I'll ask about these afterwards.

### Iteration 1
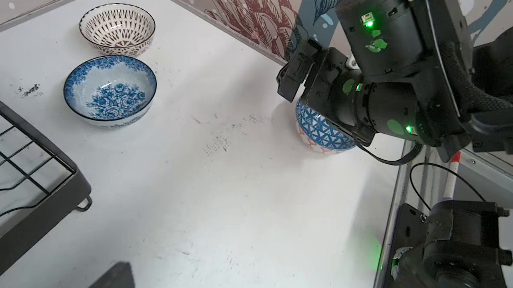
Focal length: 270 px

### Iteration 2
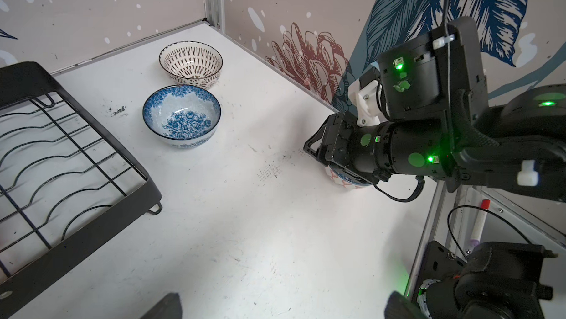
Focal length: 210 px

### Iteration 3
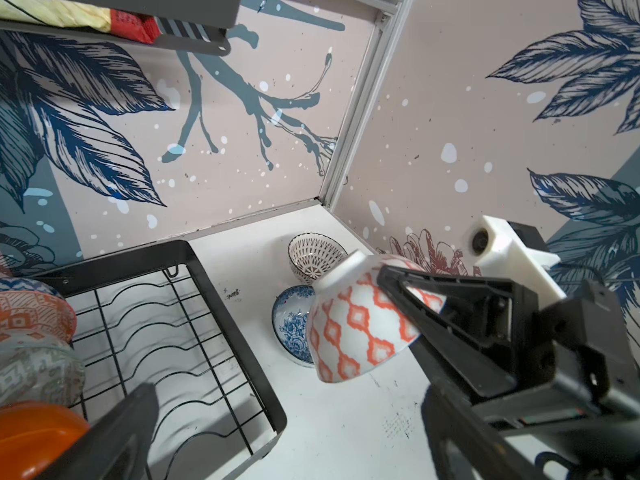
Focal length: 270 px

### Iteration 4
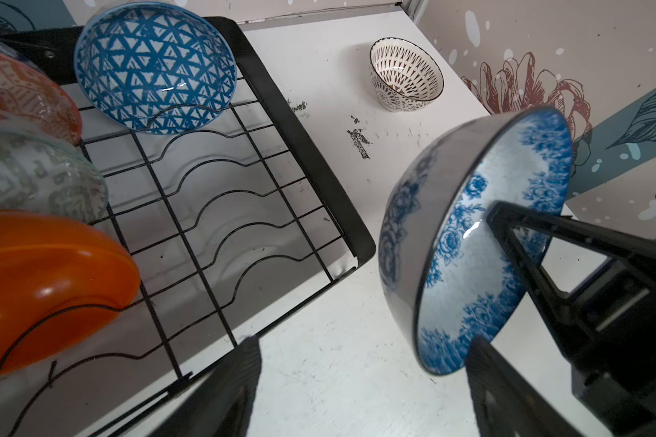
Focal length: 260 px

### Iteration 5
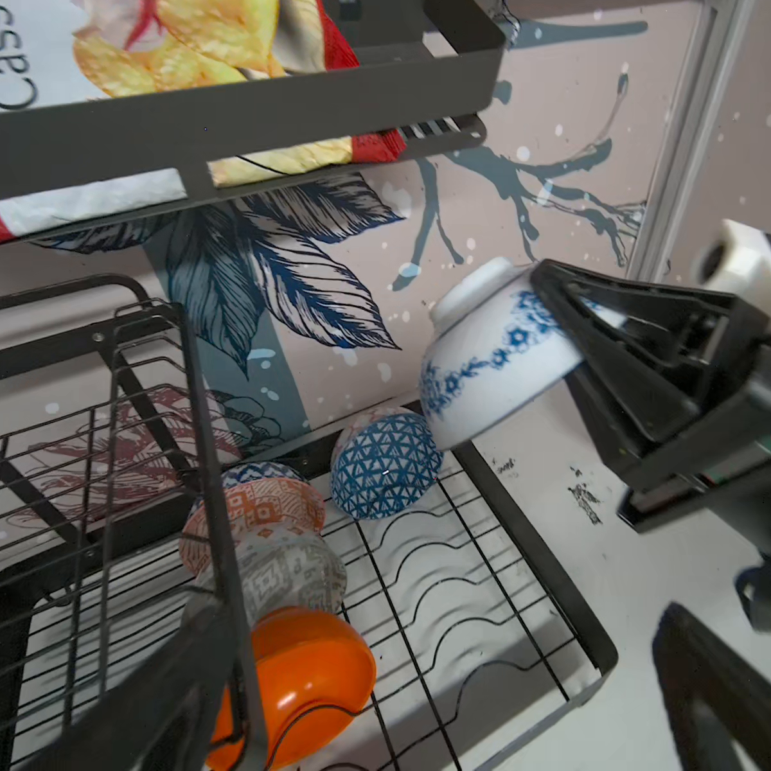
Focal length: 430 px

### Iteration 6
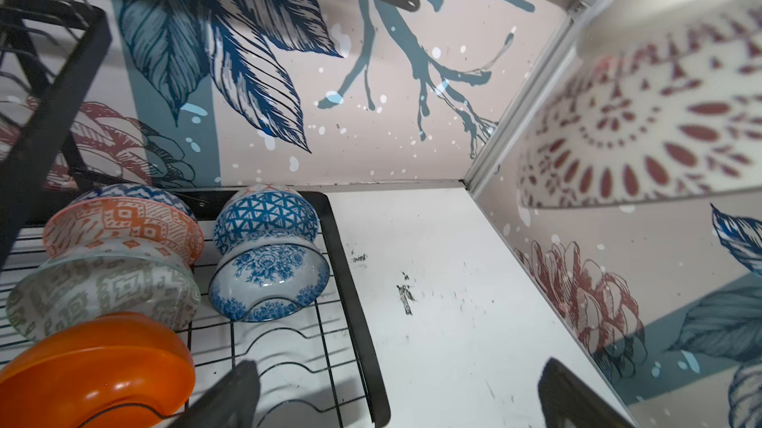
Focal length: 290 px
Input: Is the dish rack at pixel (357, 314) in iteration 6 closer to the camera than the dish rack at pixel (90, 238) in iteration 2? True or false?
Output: false
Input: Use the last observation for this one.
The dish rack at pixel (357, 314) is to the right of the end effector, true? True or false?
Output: false
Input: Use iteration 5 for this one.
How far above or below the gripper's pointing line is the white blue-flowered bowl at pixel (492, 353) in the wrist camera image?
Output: up 1.6 cm
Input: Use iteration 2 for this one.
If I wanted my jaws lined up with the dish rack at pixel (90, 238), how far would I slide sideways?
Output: left 21.1 cm
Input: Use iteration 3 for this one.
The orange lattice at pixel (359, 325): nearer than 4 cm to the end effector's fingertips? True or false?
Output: false
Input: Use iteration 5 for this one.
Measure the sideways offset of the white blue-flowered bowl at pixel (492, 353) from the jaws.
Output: right 2.4 cm
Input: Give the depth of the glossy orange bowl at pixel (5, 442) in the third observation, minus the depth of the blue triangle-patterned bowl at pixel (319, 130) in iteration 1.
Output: -22.7 cm
